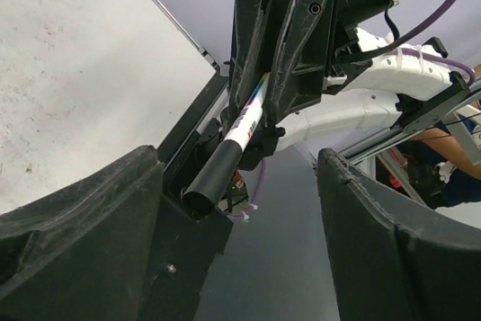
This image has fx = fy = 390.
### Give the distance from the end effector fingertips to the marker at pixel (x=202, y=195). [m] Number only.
0.026

